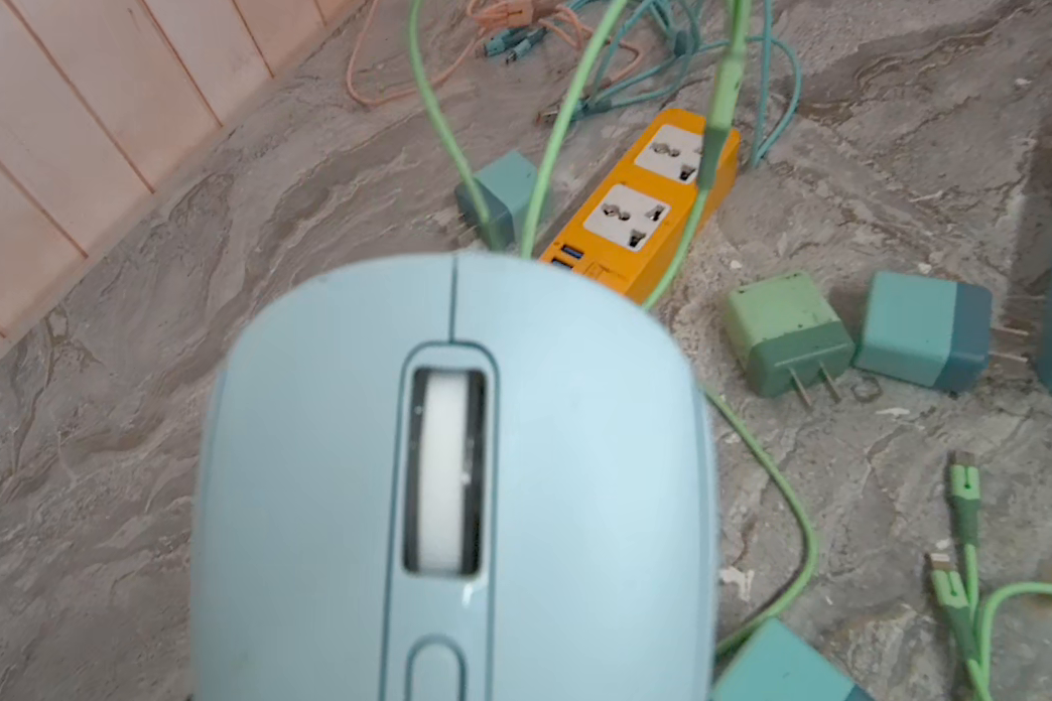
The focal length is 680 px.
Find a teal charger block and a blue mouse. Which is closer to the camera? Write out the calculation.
Teal charger block: pixel (930, 320), depth: about 28.8 cm
Blue mouse: pixel (452, 610), depth: about 6.1 cm
Depths: 6.1 < 28.8
Answer: blue mouse
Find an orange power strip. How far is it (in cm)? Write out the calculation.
Location: (614, 245)
Edge pixels: (607, 177), (681, 235)
Size in pixels = sqrt((681 - 607)^2 + (235 - 177)^2) = 94 px
True size: about 5.0 cm
Depth = focal length * true size / size in pixels = 680 * 5.0 / 94 = 36.2 cm
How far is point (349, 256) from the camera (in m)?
0.419
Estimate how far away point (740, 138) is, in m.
0.397
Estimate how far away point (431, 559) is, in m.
0.062
